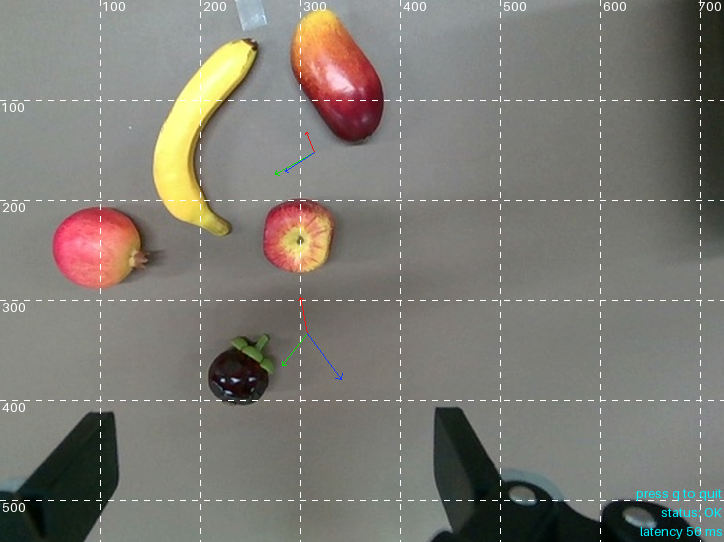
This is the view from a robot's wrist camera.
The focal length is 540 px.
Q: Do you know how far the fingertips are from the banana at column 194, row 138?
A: about 386 mm
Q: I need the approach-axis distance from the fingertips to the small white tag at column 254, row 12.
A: about 365 mm
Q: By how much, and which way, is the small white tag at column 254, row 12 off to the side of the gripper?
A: left: 46 mm
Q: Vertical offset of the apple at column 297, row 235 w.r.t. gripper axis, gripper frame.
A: up: 18 mm
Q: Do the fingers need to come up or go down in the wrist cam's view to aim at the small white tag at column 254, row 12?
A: up
